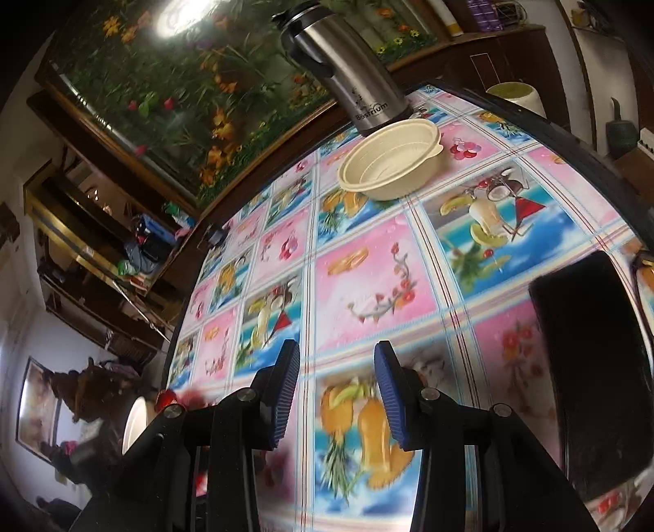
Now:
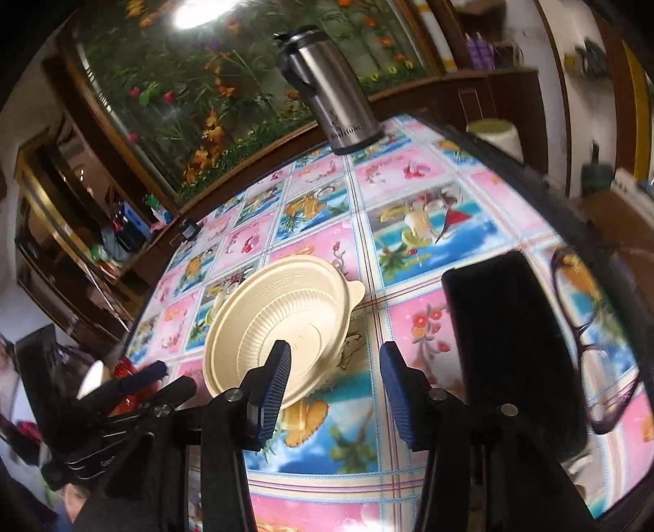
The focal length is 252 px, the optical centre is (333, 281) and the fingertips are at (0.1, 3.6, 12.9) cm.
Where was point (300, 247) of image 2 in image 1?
[350, 250]
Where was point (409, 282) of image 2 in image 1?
[491, 293]
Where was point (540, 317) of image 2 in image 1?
[630, 331]
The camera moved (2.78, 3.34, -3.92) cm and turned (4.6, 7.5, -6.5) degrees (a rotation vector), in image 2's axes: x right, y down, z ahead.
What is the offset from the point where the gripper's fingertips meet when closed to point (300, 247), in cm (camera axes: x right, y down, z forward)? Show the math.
Match in image 1: (350, 250)
Lens distortion: small
Without the rotation = (350, 250) rotated by (-4.6, -7.5, 6.5) degrees = (319, 271)
Disparity in y = 271 - 247 = 24 px
Pixels from centre = 271 - 281 = -10 px
Depth = (focal length * move down - pixels from centre * move ahead) / disparity = (252 * 3.34 - (-10) * (-3.92)) / 24 = (841.68 - 39.2) / 24 = 802.48 / 24 = 33.4 cm
Right of the camera = (x - centre x) * depth / focal length = (300 - 333) * 33.4 / 252 = -4.4 cm
Down from the camera = (y - centre y) * depth / focal length = (247 - 281) * 33.4 / 252 = -4.5 cm
From the fingertips = (right, down, depth) - fingertips = (-4.4, -4.5, 33.4) - (0.1, 3.6, 12.9) = (-4.5, -8.1, 20.5) cm
Between the fingers? no
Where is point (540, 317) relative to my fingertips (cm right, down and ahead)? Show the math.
Match in image 1: (630, 331)
Lens distortion: too large to triangulate
Depth: about 12.8 cm
Right of the camera: about 14.2 cm
Down from the camera: about 2.5 cm
From the fingertips = (right, down, depth) - fingertips = (14.2, 2.5, 12.8) - (0.1, 3.6, 12.9) = (14.1, -1.1, -0.1) cm
Between the fingers? no
